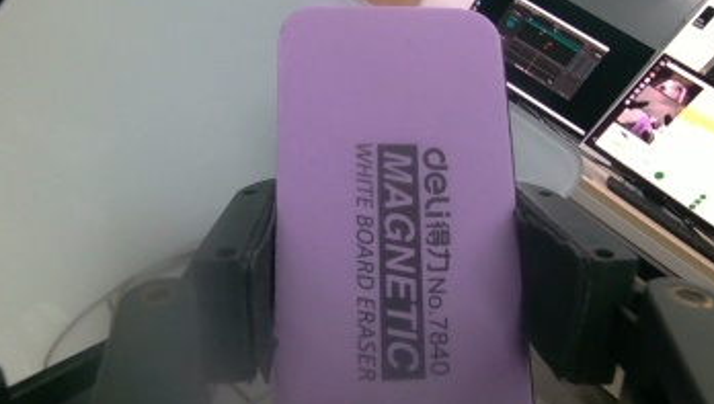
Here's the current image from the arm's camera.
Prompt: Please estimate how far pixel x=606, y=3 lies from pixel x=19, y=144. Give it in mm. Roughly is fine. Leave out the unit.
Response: 4386

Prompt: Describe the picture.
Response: A dark gripper holds a purple Deli magnetic whiteboard eraser above a pale surface, with lit computer screens in the background at the upper right.

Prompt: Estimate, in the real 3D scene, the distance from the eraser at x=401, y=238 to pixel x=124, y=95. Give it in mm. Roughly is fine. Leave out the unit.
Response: 127

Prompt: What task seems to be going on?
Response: The gripper seems to be picking up or holding a purple whiteboard eraser.

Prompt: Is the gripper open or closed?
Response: The gripper is closed around an object, with its jaws held apart by it.

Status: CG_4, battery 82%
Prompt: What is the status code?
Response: CG_4

